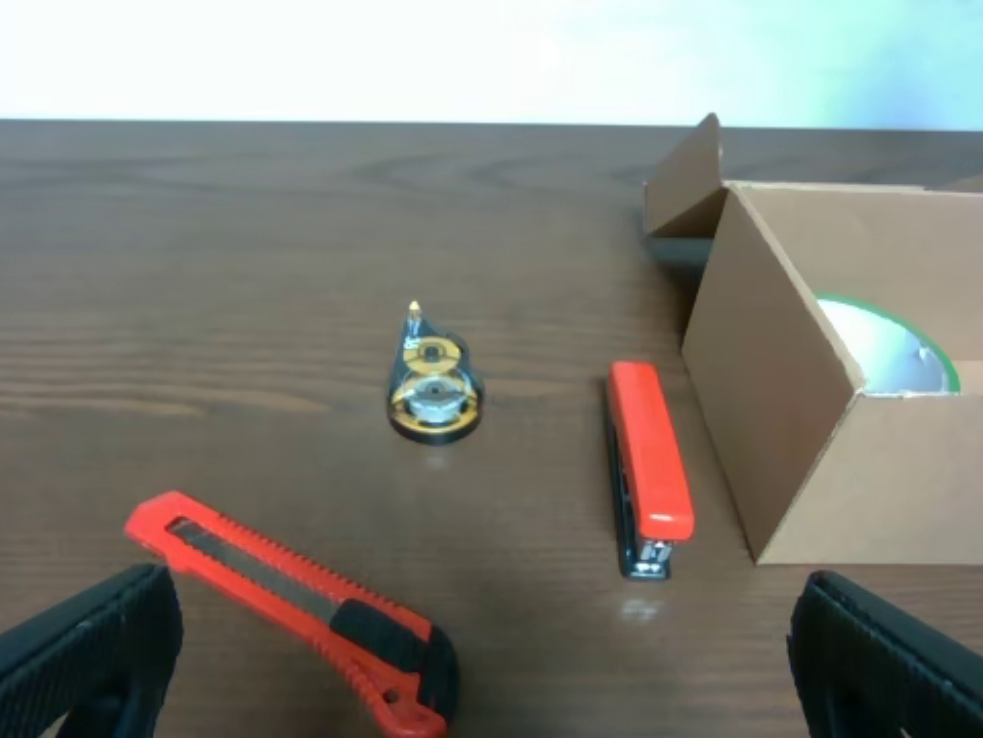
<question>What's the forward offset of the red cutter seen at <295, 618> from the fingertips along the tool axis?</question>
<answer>Something like 0.099 m.</answer>
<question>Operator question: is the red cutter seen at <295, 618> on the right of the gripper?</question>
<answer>no</answer>
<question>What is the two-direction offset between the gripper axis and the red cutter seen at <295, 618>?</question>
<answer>The gripper should go 0.065 m left and 0.108 m down.</answer>
